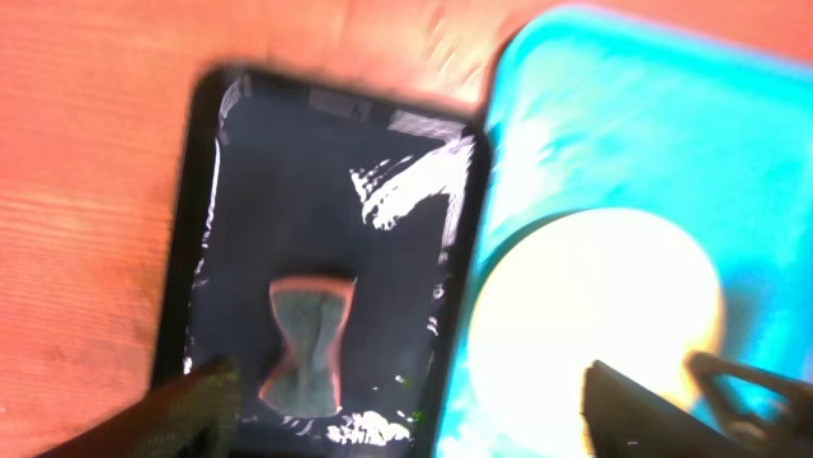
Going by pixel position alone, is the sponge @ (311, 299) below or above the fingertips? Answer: The sponge @ (311, 299) appears above the fingertips in the photo.
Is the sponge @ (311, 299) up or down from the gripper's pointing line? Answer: You'd move down.
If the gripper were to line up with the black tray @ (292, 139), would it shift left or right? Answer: I'm going with left.
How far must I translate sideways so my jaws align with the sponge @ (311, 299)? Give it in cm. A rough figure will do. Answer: 6cm left, more or less.
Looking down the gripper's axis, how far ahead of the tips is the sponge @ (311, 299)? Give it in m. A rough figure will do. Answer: 0.16m along the approach axis.
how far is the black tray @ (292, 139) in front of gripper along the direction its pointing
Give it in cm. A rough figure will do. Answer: Still 21cm.
